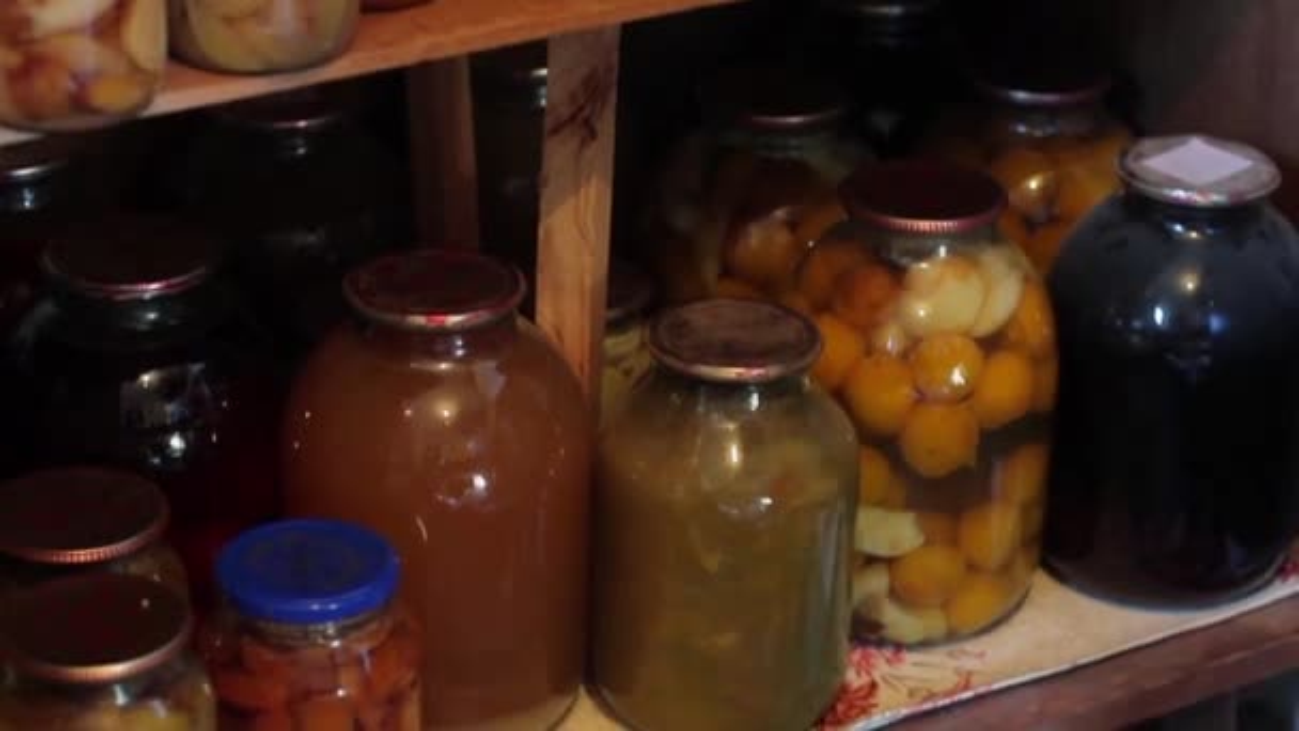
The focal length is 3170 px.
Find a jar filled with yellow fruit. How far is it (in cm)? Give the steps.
Location: (934, 398)
Endpoints: (917, 163), (951, 638)
Span in the image = √((951 - 917)² + (638 - 163)²) = 476 px
Real span ≈ 24.7 cm
Distance = focal length · real span / span in the image = 3170 · 24.7 / 476 = 164.5 cm
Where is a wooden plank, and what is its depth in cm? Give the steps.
Location: (575, 197)
Endpoints: (584, 35), (592, 402)
Span in the image = √((592 - 584)² + (402 - 35)²) = 367 px
Real span ≈ 18.4 cm
Distance = focal length · real span / span in the image = 3170 · 18.4 / 367 = 158.9 cm
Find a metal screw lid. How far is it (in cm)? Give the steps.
Location: (434, 291)
Endpoints: (345, 291), (526, 287)
Span in the image = √((526 - 345)² + (291 - 287)²) = 181 px
Real span ≈ 8.9 cm
Distance = focal length · real span / span in the image = 3170 · 8.9 / 181 = 155.9 cm
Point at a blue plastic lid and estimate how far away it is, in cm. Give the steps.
Location: (308, 571)
Endpoints: (216, 573), (398, 569)
Span in the image = √((398 - 216)² + (573 - 569)²) = 182 px
Real span ≈ 8.5 cm
Distance = focal length · real span / span in the image = 3170 · 8.5 / 182 = 148.0 cm
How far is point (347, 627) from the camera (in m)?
1.471
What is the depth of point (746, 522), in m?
1.566
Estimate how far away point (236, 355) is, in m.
1.603
